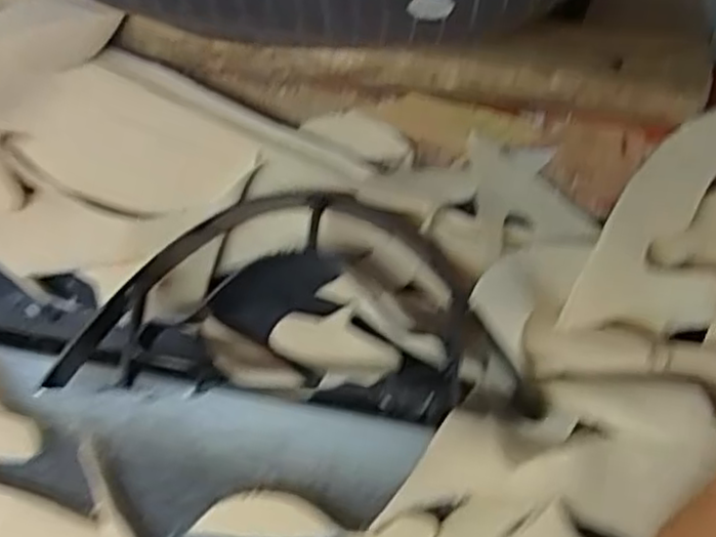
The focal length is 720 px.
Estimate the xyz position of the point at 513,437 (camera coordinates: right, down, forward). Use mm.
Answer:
(82, 88, 378)

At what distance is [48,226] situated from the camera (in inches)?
17.45

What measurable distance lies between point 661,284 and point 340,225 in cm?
18.1

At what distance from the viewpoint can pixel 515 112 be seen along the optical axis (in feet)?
1.434

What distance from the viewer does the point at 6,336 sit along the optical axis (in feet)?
1.491

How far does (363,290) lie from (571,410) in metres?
0.133

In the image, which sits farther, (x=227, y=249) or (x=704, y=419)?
(x=227, y=249)

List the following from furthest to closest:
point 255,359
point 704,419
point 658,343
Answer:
point 255,359, point 658,343, point 704,419

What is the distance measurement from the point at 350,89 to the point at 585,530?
0.281 m

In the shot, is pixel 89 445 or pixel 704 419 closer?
pixel 704 419

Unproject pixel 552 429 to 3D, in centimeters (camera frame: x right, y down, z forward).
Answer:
(10.4, 8.6, 38.6)

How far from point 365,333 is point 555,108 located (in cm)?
17.8

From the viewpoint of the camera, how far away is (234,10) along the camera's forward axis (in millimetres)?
294

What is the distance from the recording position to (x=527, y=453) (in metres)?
0.363

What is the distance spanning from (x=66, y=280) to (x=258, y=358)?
5.27 inches

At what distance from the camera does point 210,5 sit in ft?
0.956

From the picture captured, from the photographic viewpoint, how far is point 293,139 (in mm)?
424

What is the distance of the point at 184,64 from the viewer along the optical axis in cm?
43.7

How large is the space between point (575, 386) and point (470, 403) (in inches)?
2.40

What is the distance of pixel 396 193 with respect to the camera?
415mm

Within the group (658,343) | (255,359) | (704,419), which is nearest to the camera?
(704,419)

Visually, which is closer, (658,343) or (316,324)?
(658,343)

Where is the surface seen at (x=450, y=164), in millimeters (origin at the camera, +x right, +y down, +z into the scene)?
(56, -63, 437)
